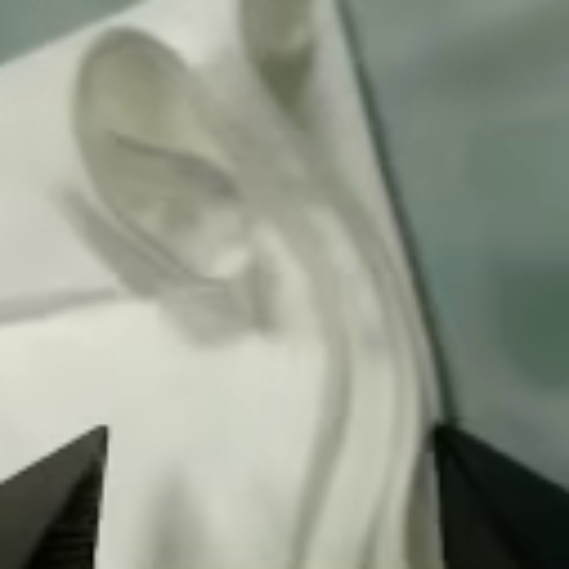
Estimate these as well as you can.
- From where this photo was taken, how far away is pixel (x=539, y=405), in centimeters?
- The camera is separated from pixel (x=539, y=405) by 14.9 cm.
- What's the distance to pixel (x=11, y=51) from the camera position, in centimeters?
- The camera is separated from pixel (x=11, y=51) by 21.5 cm.
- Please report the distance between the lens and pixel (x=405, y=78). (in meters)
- Relative to the camera, pixel (x=405, y=78) sits at a depth of 0.145 m.
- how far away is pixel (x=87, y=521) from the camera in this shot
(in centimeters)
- The estimated depth of pixel (x=87, y=521) from the camera is 17.8 cm.
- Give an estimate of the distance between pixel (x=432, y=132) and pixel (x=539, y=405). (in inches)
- distance from pixel (x=432, y=132) to pixel (x=539, y=405) is roughly 1.7 in
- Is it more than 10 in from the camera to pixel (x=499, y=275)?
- no
